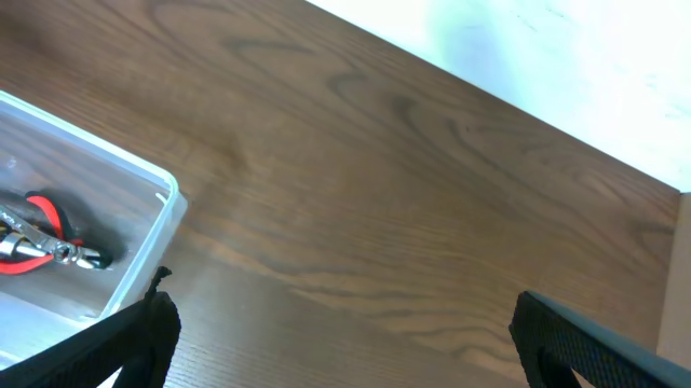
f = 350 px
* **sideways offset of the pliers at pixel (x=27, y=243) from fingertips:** 309mm left
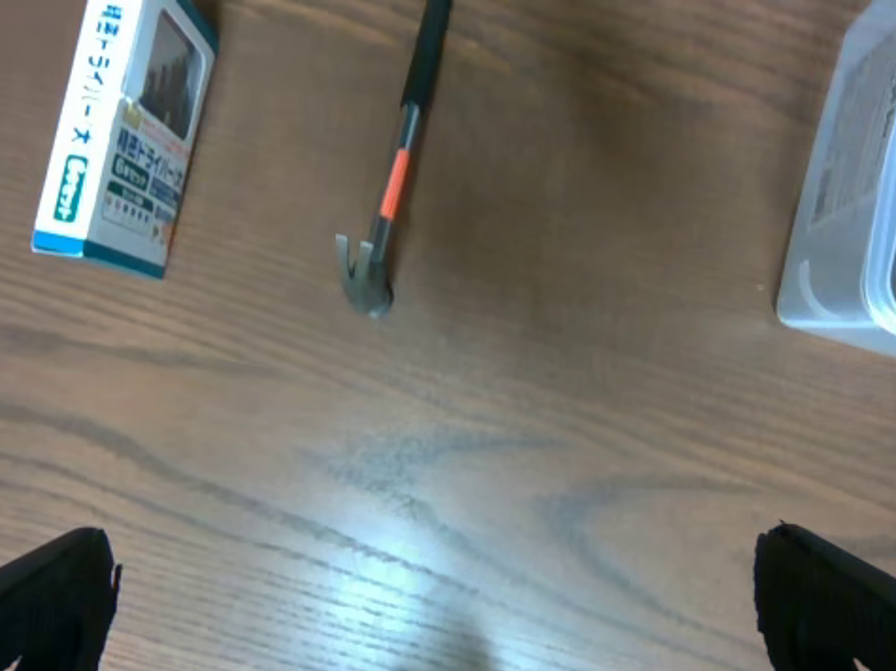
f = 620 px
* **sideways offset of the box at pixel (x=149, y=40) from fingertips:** 130mm left
